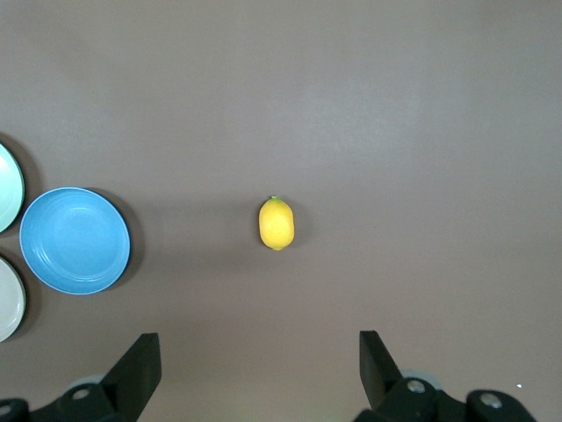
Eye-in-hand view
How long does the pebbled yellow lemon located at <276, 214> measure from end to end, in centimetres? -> 9 cm
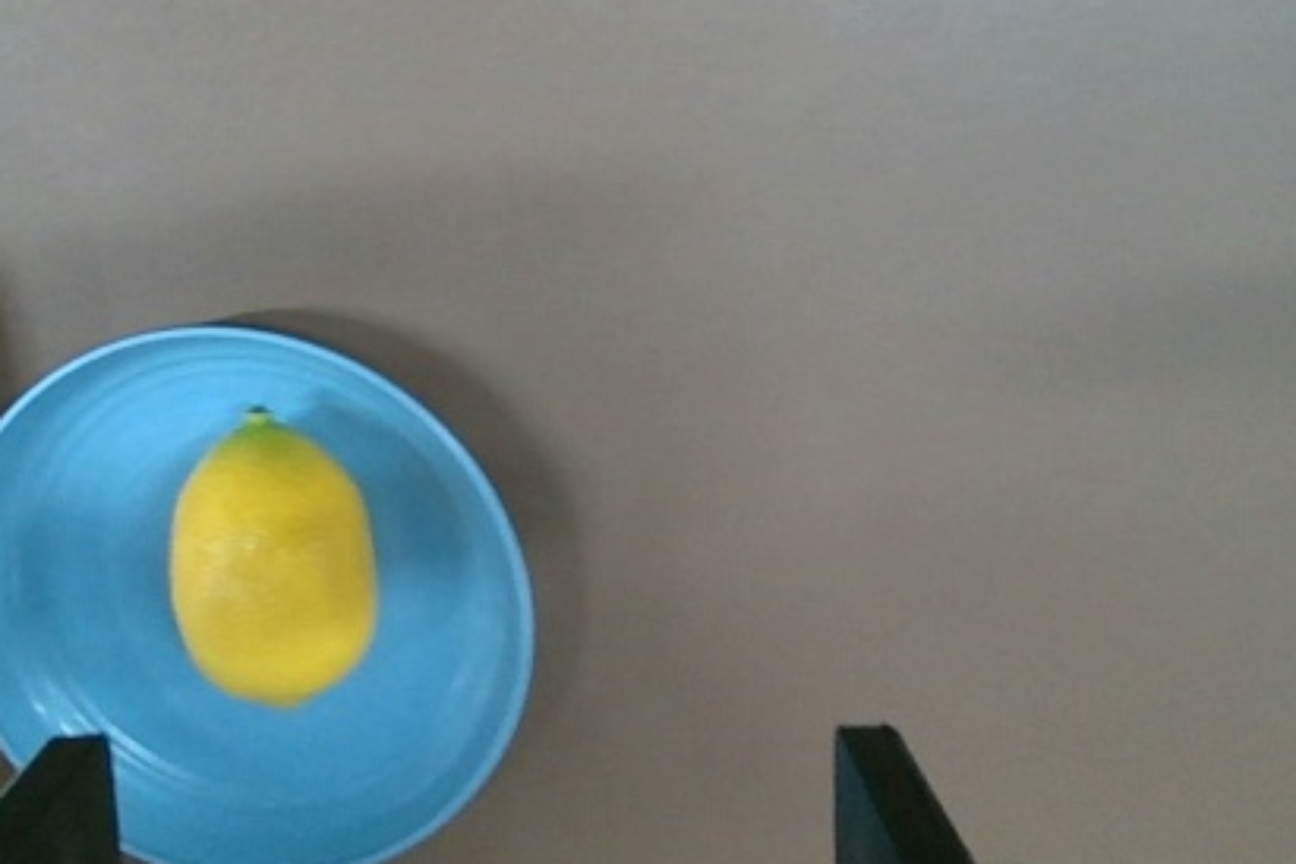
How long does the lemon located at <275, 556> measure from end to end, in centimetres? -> 8 cm
